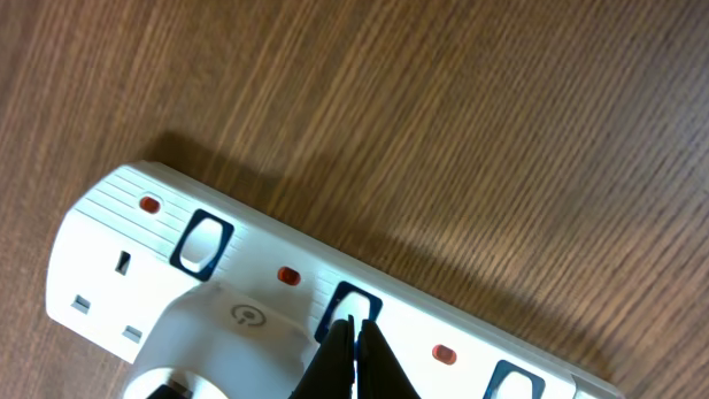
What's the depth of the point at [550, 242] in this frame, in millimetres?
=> 125 mm
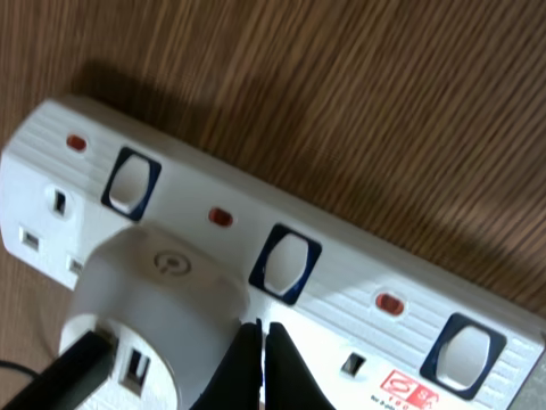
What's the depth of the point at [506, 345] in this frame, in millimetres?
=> 101 mm
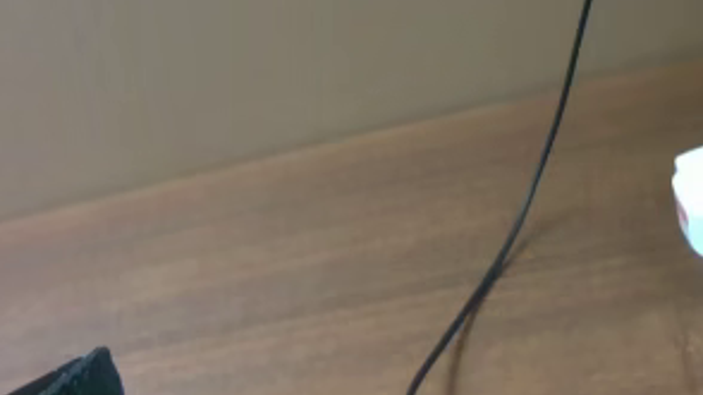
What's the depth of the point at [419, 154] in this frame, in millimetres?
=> 582 mm
